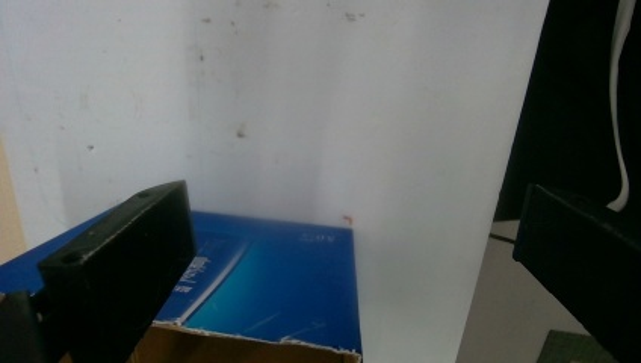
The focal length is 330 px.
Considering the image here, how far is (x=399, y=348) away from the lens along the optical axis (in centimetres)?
38.0

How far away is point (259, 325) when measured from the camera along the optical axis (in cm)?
19.4

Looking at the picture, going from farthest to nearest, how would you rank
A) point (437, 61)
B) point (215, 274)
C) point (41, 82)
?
point (41, 82) > point (437, 61) > point (215, 274)

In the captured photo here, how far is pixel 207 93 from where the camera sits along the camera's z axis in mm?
304

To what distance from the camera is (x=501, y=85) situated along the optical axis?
0.949 ft

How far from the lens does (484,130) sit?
302 mm

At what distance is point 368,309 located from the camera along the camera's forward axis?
367mm

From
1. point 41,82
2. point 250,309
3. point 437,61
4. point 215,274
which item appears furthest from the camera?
point 41,82

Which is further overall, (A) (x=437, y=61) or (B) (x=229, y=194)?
(B) (x=229, y=194)

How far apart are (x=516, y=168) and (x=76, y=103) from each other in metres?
0.49

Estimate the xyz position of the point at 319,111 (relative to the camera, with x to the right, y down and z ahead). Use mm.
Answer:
(-1, -65, 304)

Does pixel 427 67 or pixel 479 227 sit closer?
pixel 427 67

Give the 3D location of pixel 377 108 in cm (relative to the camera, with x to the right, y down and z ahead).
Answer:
(5.1, -6.7, 30.0)

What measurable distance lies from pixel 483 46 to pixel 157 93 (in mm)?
295

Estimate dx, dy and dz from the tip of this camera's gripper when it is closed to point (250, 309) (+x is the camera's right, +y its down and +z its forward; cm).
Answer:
(-5.4, 7.3, 9.3)

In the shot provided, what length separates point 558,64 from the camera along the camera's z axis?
1.182 ft

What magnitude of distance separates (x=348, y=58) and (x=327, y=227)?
16.3 centimetres

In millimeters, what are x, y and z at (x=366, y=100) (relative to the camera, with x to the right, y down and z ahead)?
(42, -74, 299)

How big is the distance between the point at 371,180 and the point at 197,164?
6.80 inches

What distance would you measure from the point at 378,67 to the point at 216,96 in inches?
5.91

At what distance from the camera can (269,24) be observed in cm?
28.4

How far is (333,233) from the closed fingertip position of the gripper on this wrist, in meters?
0.21

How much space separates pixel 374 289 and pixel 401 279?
0.104 ft

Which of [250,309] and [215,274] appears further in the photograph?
[215,274]

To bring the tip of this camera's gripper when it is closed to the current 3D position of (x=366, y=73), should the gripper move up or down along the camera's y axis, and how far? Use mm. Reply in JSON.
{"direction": "up", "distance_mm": 104}

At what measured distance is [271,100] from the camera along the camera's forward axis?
0.30m

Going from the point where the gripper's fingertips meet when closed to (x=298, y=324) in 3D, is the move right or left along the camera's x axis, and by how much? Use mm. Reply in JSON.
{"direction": "left", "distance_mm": 23}
